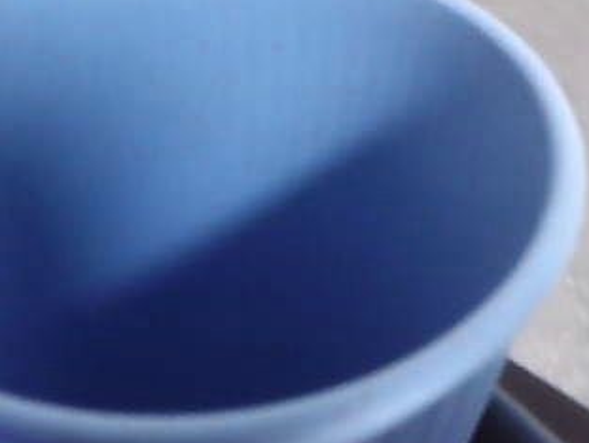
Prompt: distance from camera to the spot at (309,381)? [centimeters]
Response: 14.9 centimeters

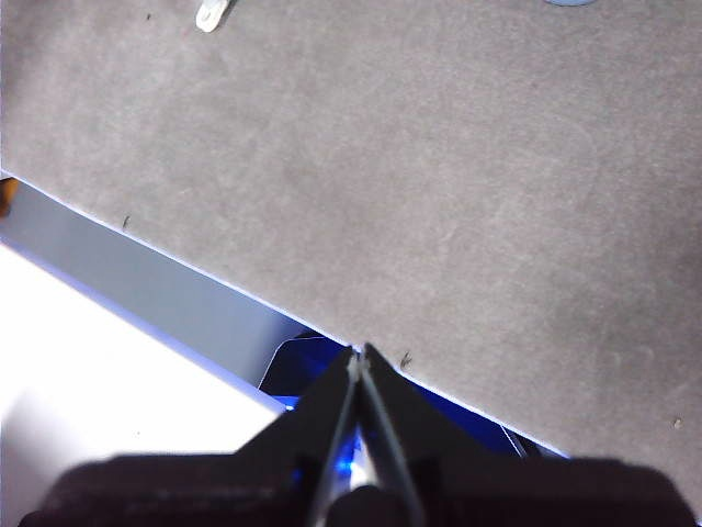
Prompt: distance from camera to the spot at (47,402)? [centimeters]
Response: 34.9 centimeters

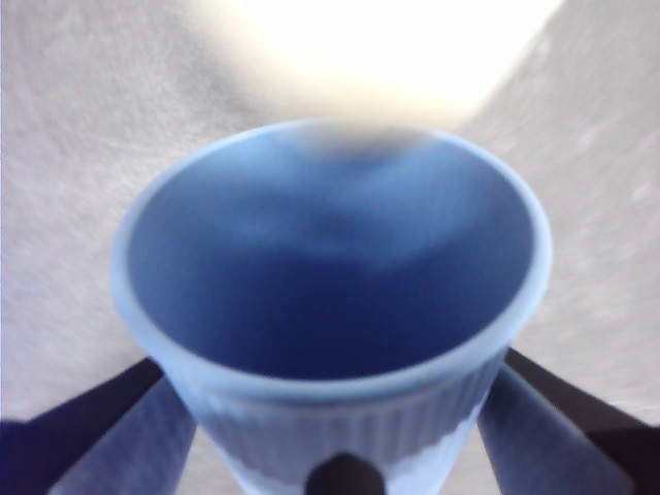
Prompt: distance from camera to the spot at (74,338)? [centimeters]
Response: 17.9 centimeters

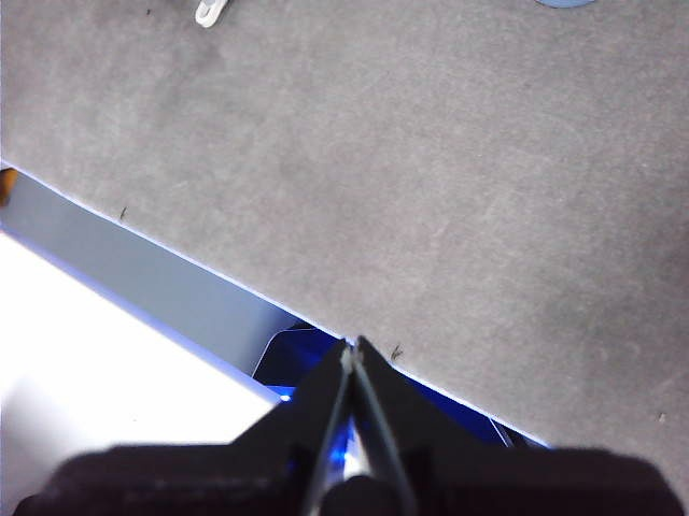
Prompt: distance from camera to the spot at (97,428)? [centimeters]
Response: 33.0 centimeters

